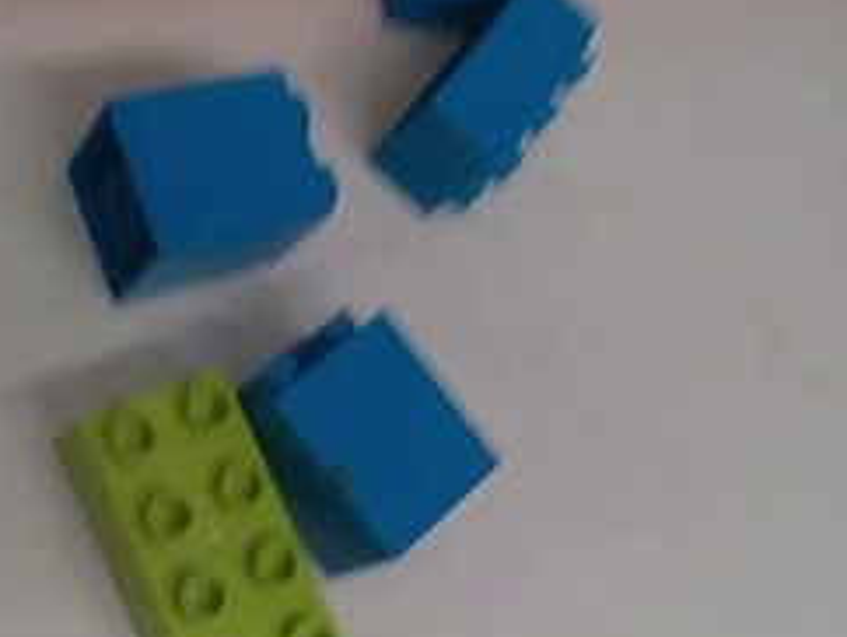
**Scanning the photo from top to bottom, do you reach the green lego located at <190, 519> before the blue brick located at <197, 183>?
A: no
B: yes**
A

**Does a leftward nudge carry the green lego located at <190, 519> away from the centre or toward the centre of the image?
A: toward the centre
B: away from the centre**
B

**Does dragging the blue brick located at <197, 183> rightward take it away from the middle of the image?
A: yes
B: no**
B

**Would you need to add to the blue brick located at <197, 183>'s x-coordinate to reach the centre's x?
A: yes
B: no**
A

